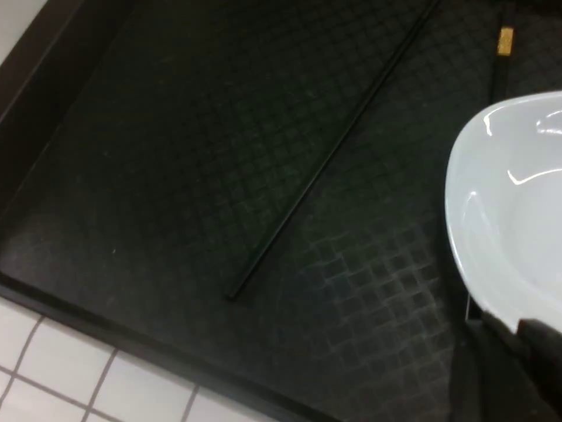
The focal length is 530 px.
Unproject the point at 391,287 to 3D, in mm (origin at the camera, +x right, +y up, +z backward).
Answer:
(55, -38, -261)

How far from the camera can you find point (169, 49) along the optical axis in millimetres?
357

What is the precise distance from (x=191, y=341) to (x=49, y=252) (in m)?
0.102

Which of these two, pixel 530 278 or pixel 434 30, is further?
pixel 434 30

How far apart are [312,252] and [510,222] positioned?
0.323ft

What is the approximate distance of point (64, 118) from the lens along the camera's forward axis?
0.347 metres

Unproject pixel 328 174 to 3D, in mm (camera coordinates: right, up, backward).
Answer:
(27, 20, -295)

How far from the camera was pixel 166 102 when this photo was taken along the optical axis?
1.109 ft

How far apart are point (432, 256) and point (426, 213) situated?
24mm

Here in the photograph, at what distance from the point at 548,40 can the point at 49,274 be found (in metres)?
0.314

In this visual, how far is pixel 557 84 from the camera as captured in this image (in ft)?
0.964

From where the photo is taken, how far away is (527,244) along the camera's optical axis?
247mm

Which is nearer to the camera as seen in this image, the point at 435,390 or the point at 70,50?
the point at 435,390

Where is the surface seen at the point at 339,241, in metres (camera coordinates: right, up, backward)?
(0.031, -0.016, -0.277)

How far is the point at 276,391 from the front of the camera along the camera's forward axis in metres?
0.248

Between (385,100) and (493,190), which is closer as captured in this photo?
(493,190)

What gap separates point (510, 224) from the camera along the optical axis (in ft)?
0.823

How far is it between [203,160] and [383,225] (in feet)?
0.370

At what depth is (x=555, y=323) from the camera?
0.216 meters

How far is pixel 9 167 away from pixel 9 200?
1.9 cm

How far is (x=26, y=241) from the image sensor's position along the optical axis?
1.020 feet
